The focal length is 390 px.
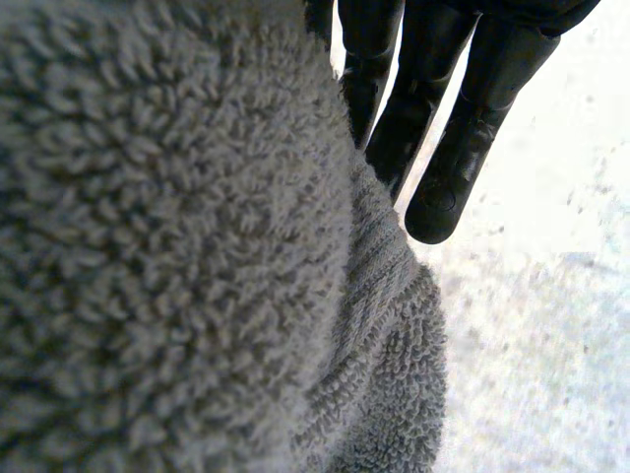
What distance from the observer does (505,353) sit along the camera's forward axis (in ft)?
1.83

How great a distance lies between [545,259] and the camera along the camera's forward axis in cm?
57.9

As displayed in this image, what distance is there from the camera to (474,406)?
21.63 inches

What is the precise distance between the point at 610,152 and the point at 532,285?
245 mm

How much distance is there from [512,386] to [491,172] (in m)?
0.33

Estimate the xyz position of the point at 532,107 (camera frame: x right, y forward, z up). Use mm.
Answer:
(377, 658, 214)

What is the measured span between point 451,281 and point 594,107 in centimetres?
36.7

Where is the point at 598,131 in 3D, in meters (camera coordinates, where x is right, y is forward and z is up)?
(0.455, 0.610, 0.162)

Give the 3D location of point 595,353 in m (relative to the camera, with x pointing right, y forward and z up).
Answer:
(0.387, 0.523, -0.164)

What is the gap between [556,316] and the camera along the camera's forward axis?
551mm

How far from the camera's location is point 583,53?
65.7 centimetres

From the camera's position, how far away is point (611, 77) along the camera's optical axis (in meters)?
0.63

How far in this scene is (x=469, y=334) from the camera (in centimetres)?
58.2

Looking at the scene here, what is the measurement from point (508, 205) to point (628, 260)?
174 millimetres

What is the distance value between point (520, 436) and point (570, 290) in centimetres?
21.6

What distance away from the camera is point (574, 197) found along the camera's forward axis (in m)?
0.59

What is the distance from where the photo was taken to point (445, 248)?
632 millimetres

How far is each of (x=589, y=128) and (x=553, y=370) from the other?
1.257ft
